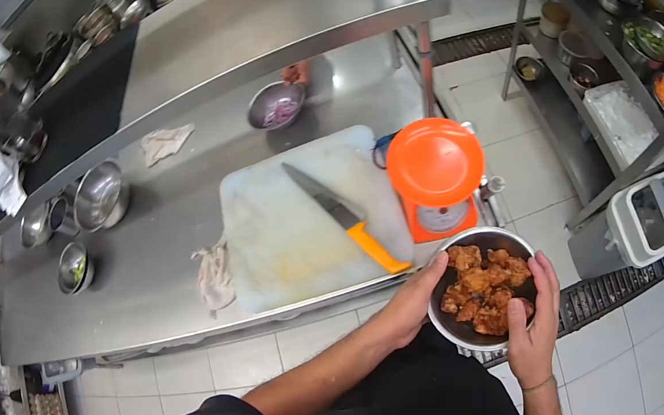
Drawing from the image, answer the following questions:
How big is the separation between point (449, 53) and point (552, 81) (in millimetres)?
718

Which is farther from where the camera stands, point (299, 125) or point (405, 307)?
point (299, 125)

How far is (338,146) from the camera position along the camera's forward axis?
0.793 m

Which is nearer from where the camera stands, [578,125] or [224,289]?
[224,289]

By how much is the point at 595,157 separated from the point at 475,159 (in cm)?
117.2

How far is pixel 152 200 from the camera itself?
3.135ft

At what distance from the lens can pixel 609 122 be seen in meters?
0.943

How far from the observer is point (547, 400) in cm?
35.0

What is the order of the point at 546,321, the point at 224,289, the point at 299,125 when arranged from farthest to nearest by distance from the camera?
the point at 299,125, the point at 224,289, the point at 546,321

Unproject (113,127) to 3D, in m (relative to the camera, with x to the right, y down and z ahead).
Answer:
(-0.338, -0.122, 0.456)

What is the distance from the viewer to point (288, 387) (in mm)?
417

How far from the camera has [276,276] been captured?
2.389 ft

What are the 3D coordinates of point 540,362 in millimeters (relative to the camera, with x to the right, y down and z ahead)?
(268, 201, 364)

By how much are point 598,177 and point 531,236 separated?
43.4cm

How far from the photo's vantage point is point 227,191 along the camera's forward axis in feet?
2.714

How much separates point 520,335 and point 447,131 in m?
0.338

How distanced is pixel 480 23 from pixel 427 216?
1.892 m

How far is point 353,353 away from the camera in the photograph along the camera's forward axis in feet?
1.417

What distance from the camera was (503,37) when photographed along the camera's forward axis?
182.6 cm

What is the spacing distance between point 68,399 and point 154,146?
6.792 ft

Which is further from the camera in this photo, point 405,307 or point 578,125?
point 578,125

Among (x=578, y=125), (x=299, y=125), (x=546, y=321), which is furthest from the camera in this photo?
(x=578, y=125)

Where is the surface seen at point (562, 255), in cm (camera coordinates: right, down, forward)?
(106.0, 22.3, 135.7)
